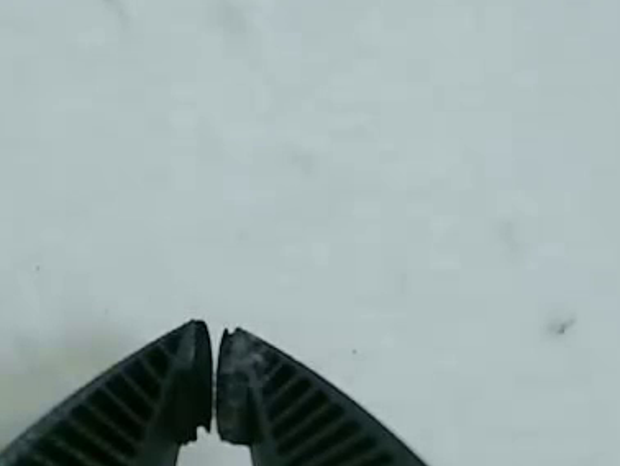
Question: Camera-to-spot at pixel 422,242 range? In cm, please. A rough figure will do.
Answer: 17

Question: Nearer to camera: the spot at pixel 561,435, or the spot at pixel 87,22?
Answer: spot at pixel 87,22

Question: depth of the spot at pixel 217,315
In cm, please. A rough figure will do.
Answer: 15

Question: Estimate the camera's range to the spot at pixel 363,114. In cm, please. A rough figure will do.
Answer: 16

Question: What is the depth value of the spot at pixel 113,155? In cm, please. A rough figure will do.
Answer: 15

